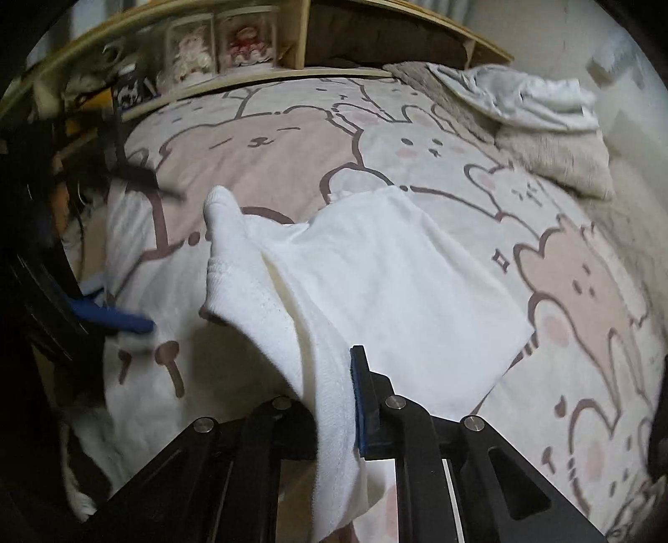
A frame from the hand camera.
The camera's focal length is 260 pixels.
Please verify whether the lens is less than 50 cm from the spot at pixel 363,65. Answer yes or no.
No.
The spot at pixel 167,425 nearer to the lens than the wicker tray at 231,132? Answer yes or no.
I can't spot any wicker tray.
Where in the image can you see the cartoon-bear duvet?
259,142
